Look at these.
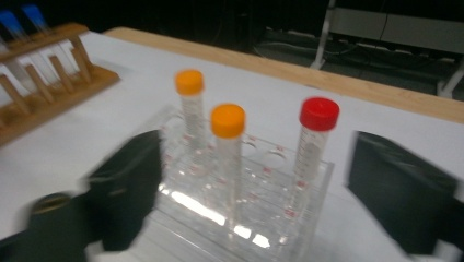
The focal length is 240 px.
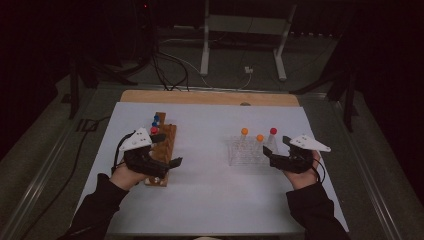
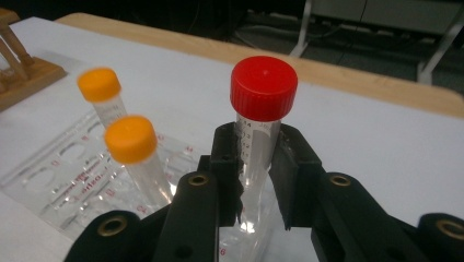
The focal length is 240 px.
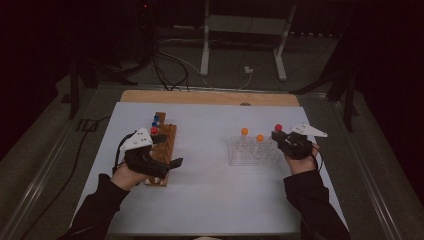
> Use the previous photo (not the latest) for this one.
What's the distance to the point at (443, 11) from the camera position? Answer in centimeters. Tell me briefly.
I'd say 120.1 cm.
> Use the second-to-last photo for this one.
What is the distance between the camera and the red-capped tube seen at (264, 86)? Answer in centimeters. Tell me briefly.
It's roughly 5.7 cm from the lens.
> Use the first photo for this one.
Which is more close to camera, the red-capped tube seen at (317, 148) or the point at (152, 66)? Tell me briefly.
Looks like the red-capped tube seen at (317, 148).
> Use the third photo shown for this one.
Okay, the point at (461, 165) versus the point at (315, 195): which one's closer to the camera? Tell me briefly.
The point at (315, 195) is closer to the camera.
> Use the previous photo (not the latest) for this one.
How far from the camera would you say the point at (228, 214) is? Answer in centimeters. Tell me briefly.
7.9 cm, roughly.
